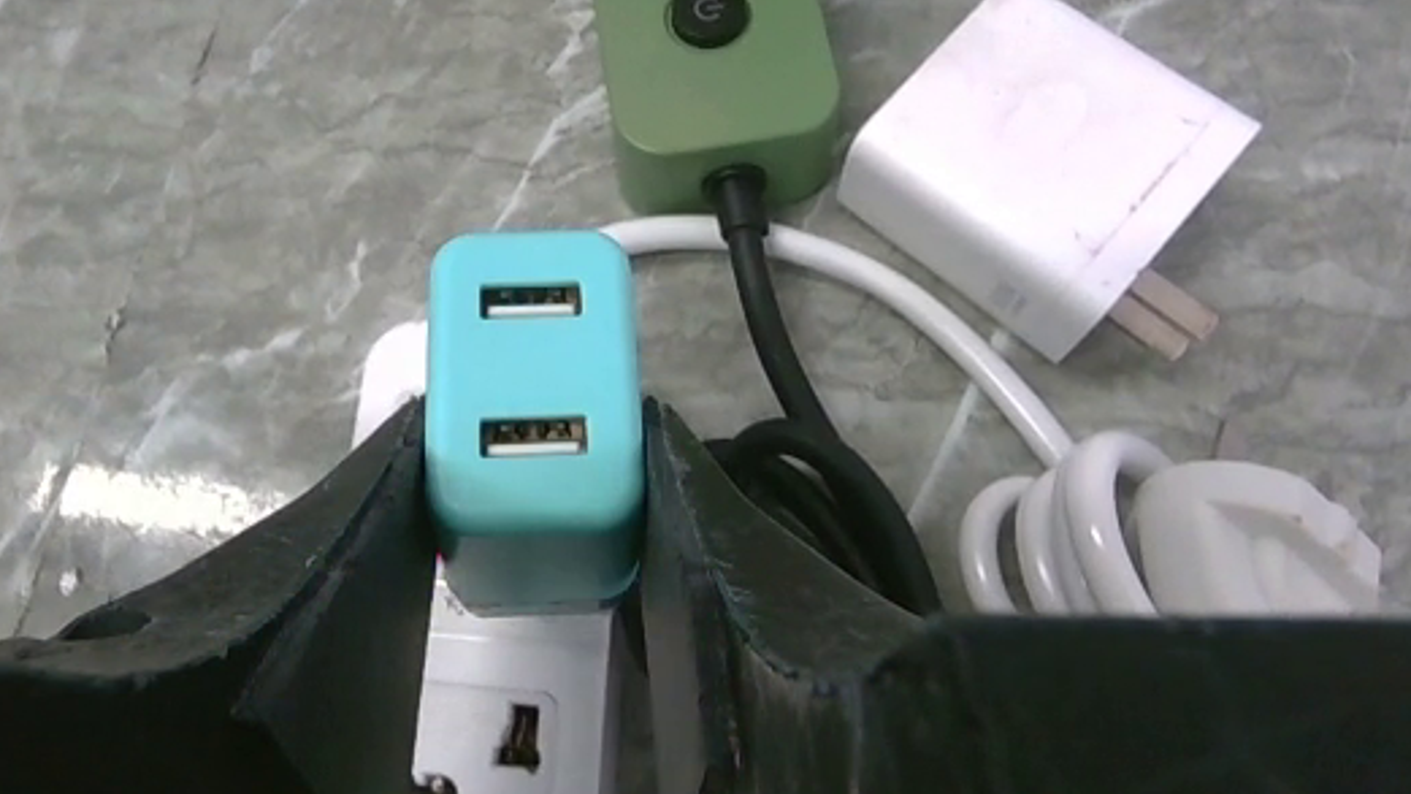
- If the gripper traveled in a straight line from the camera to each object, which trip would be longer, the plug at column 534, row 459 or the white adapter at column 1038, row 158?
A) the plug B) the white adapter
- B
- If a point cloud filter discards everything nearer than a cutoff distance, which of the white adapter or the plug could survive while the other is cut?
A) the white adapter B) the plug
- A
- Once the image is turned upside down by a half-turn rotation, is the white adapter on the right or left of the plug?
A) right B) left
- B
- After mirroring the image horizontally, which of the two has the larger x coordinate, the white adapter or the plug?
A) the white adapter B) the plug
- B
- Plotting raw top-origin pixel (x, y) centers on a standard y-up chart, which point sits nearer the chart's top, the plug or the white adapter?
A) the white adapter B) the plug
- B
